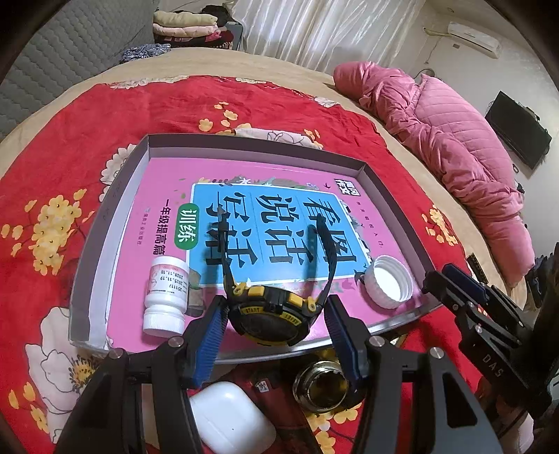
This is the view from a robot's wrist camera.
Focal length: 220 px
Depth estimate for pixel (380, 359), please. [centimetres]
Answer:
Approximately 6.0 cm.
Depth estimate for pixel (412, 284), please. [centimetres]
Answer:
Approximately 17.3 cm.
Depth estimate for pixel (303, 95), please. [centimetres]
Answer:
Approximately 51.0 cm.
